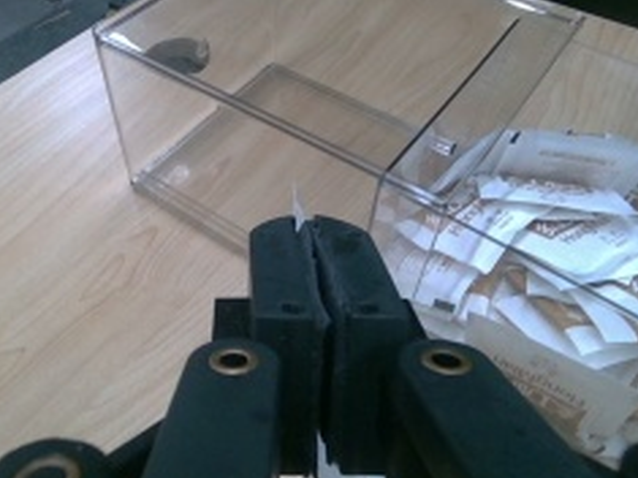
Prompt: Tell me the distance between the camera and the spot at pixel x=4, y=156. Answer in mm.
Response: 364 mm

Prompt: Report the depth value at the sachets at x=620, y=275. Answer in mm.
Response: 271 mm

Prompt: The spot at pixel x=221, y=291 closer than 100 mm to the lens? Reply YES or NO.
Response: NO

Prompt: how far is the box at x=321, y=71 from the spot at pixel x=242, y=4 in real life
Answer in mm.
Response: 78 mm

